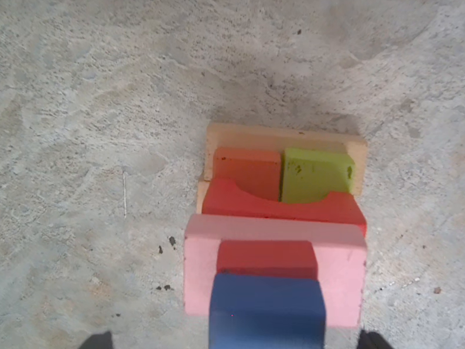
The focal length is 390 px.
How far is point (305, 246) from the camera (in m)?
0.12
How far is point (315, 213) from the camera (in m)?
0.14
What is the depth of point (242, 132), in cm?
18.1
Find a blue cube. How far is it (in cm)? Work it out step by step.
Pixel: (264, 314)
Endpoints: (209, 339), (323, 346)
Size in the image = √((323 − 209)² + (346 − 339)²) = 114 px
Physical size ≈ 2.8 cm
Distance = focal length × physical size / size in the image = 390 × 2.8 / 114 = 9.6 cm
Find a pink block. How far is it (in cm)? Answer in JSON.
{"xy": [338, 240], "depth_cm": 12.7}
